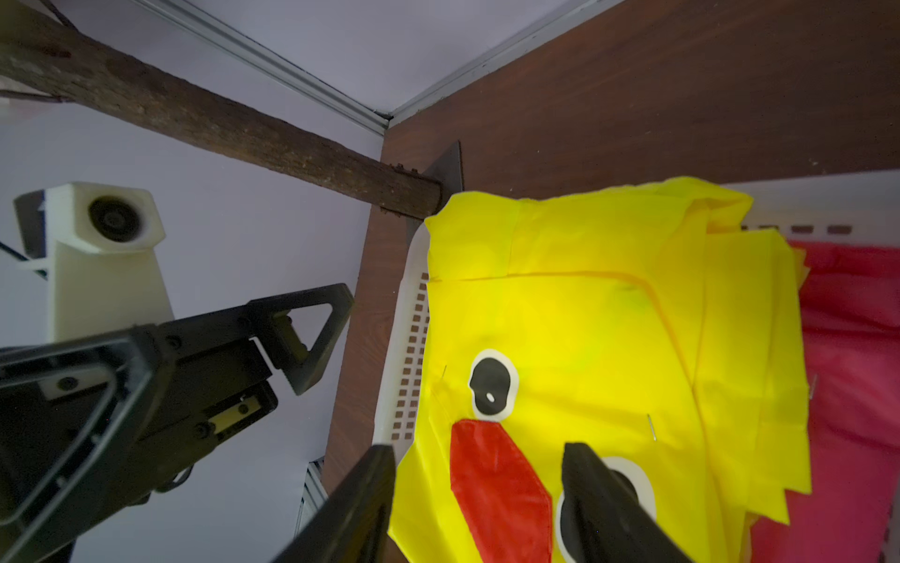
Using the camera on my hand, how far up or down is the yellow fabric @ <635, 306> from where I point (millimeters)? 13 millimetres up
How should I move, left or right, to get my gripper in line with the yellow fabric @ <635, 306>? Right
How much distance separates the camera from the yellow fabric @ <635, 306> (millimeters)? Approximately 147 millimetres
